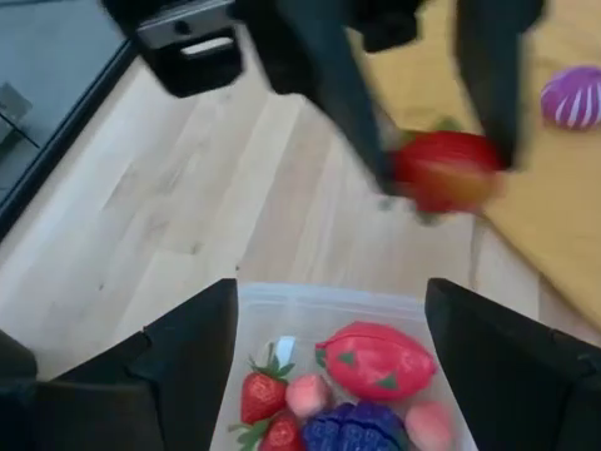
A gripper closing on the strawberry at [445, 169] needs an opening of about 1 inch.
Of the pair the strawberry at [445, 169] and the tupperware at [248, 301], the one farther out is the tupperware.
